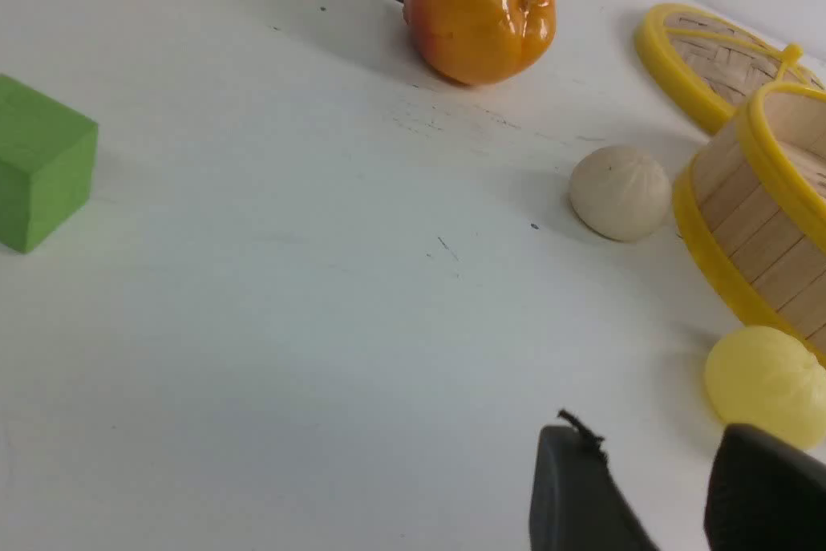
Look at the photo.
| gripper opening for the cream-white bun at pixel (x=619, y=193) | 5.2 cm |
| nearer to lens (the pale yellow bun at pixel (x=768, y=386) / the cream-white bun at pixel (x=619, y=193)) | The pale yellow bun |
